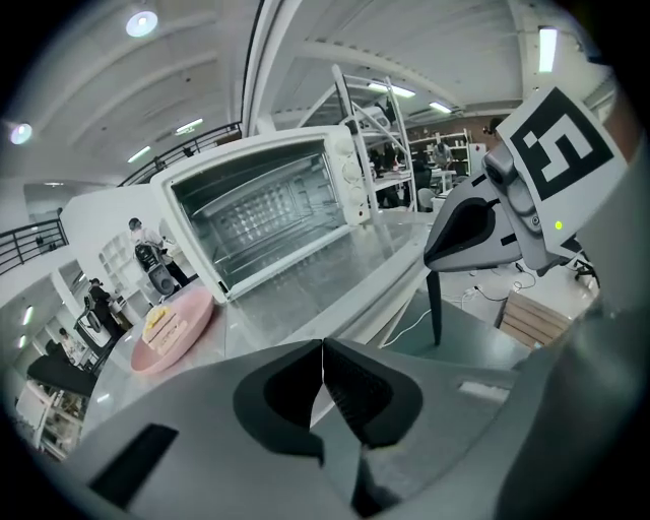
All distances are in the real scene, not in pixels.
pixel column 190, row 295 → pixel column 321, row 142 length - 48 cm
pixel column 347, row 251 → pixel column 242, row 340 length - 25 cm
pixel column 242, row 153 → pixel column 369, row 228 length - 33 cm
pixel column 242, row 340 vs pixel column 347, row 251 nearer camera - pixel column 242, row 340
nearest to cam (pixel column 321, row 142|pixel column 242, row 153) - pixel column 242, row 153
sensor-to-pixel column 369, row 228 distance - 40 cm
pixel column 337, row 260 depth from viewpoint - 30 cm
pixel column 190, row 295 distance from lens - 31 cm
